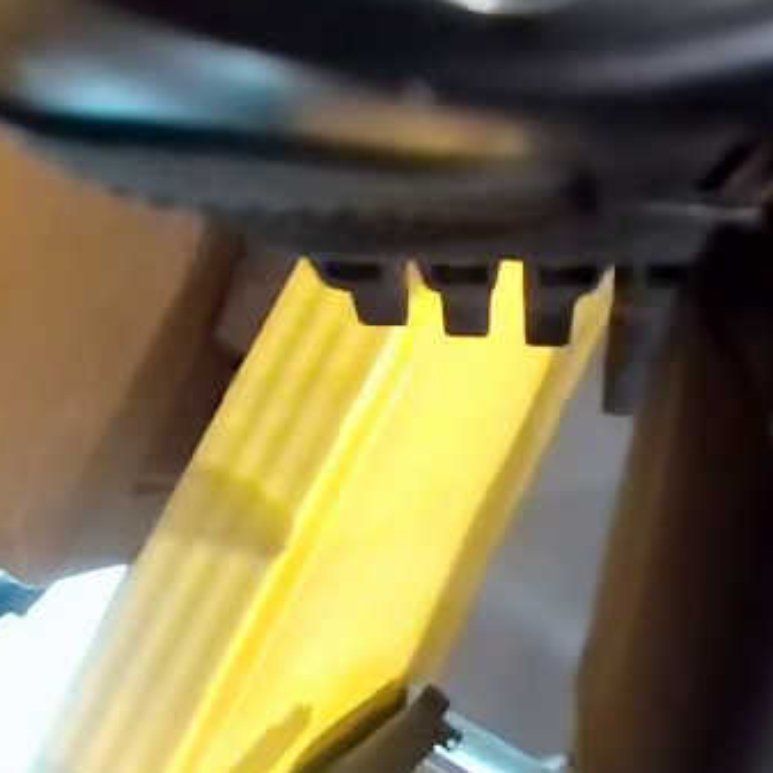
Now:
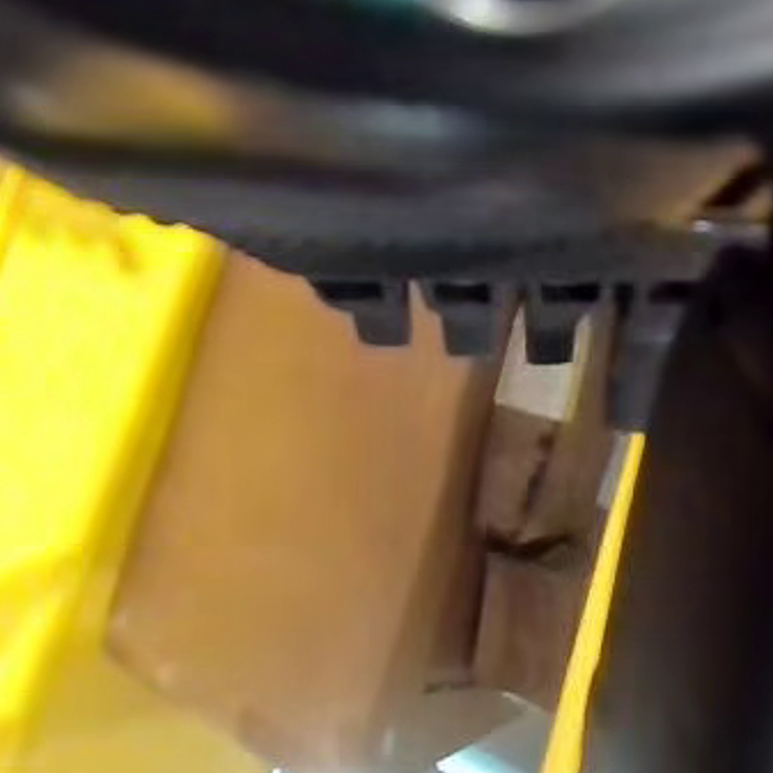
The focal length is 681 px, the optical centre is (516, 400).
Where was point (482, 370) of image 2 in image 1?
hidden
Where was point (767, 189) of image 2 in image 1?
on the gripper
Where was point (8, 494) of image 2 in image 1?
out of view
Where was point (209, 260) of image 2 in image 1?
out of view
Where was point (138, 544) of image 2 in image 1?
out of view
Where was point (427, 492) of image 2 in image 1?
[165, 295]
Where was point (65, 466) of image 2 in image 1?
out of view
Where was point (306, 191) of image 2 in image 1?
on the gripper
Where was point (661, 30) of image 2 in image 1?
moved
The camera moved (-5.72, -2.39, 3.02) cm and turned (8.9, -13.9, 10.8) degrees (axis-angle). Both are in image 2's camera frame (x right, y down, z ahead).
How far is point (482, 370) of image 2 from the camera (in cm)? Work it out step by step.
Match in image 1: hidden, so can't triangulate
Depth ≈ 46.6 cm
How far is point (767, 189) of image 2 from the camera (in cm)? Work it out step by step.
Match in image 1: it moves with the camera, so can't triangulate
Depth ≈ 5.8 cm
